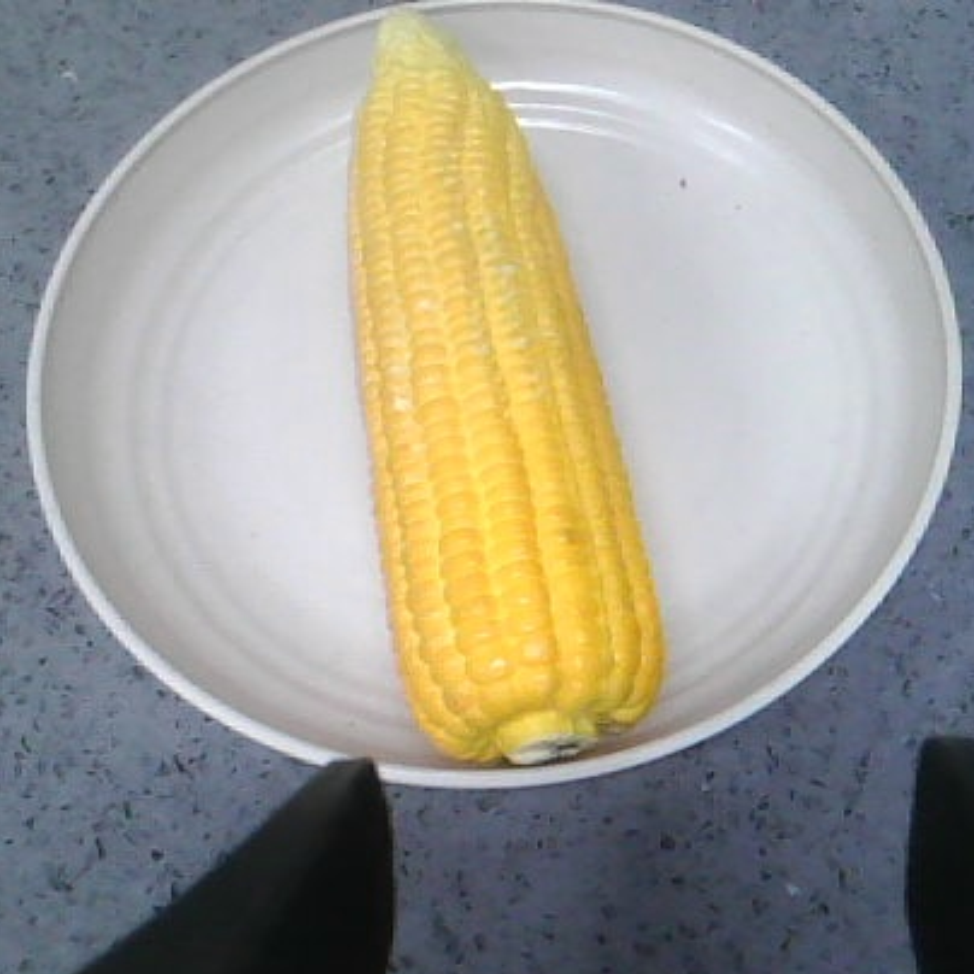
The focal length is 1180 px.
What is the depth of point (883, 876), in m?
0.232
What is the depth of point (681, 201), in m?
0.295
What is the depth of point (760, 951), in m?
0.226
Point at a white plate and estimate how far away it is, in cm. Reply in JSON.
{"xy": [763, 278], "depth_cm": 28.5}
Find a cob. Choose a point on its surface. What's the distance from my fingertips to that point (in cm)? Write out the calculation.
Where the fingertips would meet: pixel (651, 821), depth ≈ 12.0 cm
Cob: pixel (521, 608), depth ≈ 20.0 cm
Ahead = object depth − fingertip depth = 20.0 − 12.0 = 8.0 cm
Right of the fingertips ≈ -2.2 cm
Down from the fingertips ≈ -1.6 cm
Total distance = √(ahead² + right² + down²) = √(8.0² + (-2.2)² + (-1.6)²) = 8.4 cm
